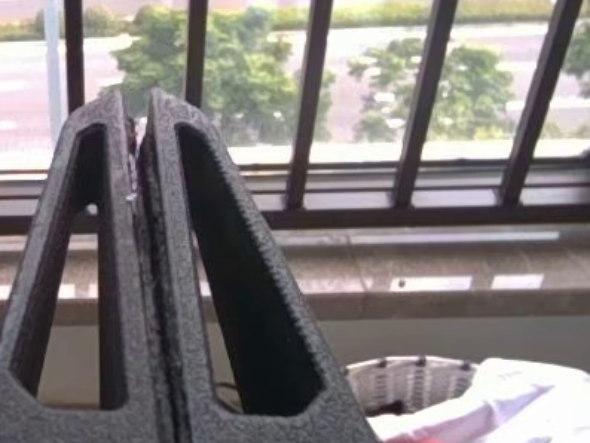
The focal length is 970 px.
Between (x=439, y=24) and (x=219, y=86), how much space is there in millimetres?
234

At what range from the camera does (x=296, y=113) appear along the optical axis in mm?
1093

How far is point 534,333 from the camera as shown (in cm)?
123.8

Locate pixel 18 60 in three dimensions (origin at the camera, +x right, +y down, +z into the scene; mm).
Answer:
(-296, -175, 1008)

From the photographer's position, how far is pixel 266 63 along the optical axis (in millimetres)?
1072

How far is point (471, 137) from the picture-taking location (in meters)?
1.209

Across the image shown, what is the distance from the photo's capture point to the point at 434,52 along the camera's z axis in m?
1.065

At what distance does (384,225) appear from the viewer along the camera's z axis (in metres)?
1.187

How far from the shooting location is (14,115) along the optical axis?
105.8 cm

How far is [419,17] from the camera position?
1068 mm

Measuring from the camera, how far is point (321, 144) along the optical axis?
116.6 centimetres

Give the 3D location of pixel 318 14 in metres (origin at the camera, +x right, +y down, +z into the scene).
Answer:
(0.020, -0.211, 1.007)

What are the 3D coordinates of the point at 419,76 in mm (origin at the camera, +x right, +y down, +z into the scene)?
(125, -157, 1091)
